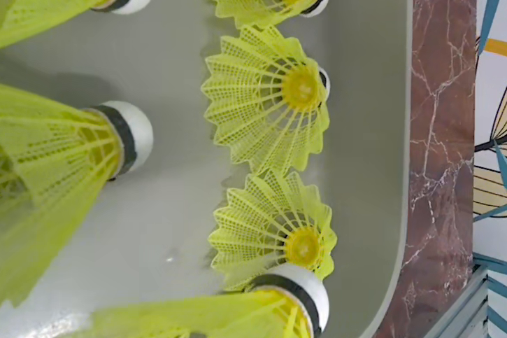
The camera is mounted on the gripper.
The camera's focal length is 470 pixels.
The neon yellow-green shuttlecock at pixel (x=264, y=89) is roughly 0.058 m across.
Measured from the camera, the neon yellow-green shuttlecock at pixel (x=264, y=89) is 0.246 m away.
